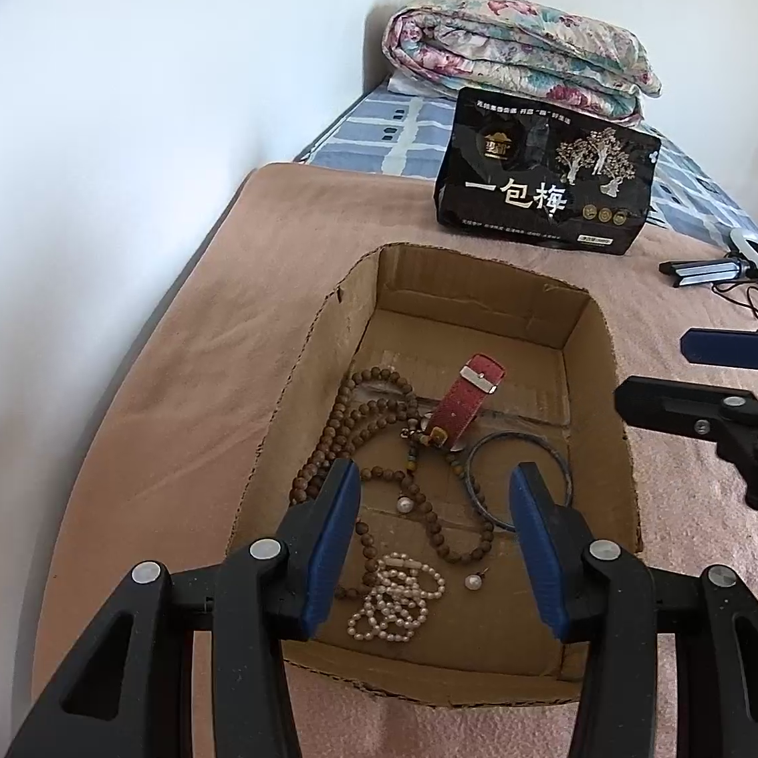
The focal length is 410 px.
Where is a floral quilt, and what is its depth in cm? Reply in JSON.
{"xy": [454, 42], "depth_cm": 76.5}
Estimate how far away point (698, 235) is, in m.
0.57
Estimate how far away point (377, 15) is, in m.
0.78
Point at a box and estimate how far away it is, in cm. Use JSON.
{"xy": [417, 311], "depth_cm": 31.4}
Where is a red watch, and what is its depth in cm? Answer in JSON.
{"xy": [480, 377], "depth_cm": 21.3}
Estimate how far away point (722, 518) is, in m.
0.23
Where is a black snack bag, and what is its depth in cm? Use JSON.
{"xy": [529, 172], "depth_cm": 37.0}
